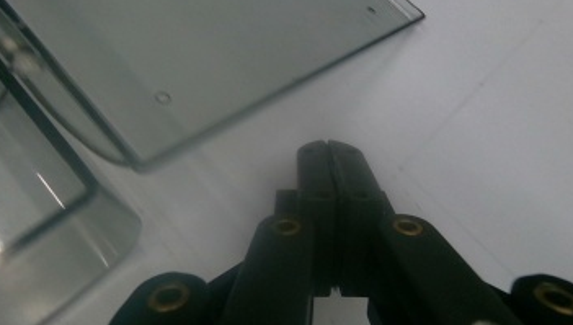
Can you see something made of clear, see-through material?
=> Yes, there is clear, see-through material in view on the left and at the top.
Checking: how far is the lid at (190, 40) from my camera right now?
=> 0.123 meters.
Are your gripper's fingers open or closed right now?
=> The gripper's fingers are closed together.
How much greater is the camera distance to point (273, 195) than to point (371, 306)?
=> 0.028 meters behind.
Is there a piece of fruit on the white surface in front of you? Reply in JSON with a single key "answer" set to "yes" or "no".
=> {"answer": "no"}
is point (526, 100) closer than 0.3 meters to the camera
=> yep
